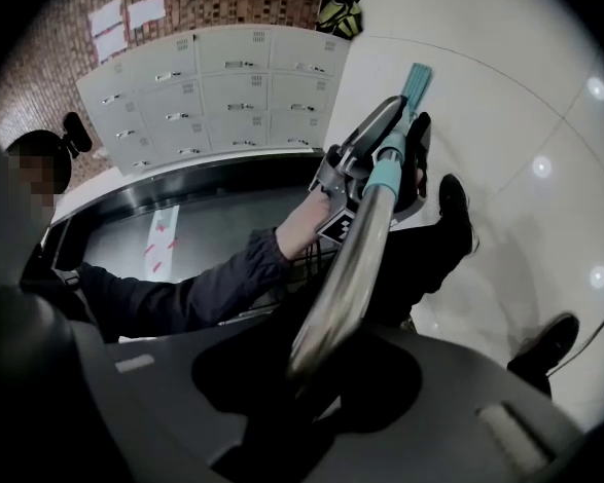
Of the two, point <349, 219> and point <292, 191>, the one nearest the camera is point <349, 219>.
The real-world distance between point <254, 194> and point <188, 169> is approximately 0.517 m.
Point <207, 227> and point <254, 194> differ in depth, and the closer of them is point <207, 227>.
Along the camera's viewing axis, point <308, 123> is 0.983 m out.
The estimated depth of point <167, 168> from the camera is 0.892 m.
